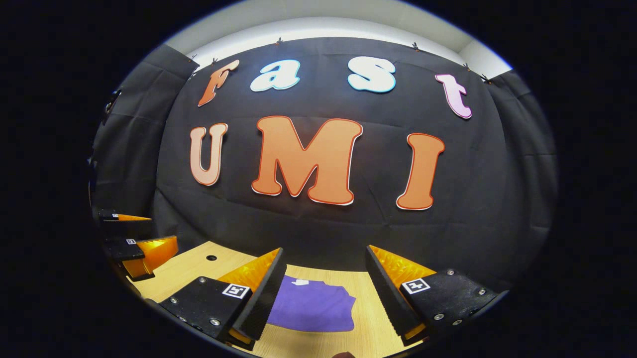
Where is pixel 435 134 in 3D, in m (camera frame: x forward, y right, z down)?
(0.447, 0.427, -0.203)

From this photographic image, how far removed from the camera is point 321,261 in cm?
60.6

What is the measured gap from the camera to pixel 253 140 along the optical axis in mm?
535

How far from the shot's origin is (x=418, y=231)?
52.5 centimetres

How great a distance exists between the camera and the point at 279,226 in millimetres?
581

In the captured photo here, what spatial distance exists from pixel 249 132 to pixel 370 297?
84.3 cm

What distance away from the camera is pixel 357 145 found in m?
0.490

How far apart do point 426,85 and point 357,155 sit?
47.2cm

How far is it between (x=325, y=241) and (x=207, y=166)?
613 mm

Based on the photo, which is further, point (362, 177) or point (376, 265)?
point (362, 177)

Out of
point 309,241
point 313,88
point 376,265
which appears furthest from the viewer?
point 309,241

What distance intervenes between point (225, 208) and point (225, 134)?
13.89 inches

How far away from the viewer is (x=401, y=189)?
50.0cm

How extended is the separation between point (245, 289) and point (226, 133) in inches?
25.65

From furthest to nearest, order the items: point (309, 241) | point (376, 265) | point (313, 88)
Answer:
point (309, 241)
point (313, 88)
point (376, 265)

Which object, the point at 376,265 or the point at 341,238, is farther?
the point at 341,238

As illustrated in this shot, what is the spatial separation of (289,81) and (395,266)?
0.687 meters

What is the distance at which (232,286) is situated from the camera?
6.3 centimetres

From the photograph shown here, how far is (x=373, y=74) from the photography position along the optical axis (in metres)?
0.446

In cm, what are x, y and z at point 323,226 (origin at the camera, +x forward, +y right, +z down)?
(56.0, 1.5, 18.1)

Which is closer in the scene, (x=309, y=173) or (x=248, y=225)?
(x=309, y=173)

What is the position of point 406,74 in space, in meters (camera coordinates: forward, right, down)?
(0.417, 0.346, -0.495)

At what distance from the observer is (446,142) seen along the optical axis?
0.444 m
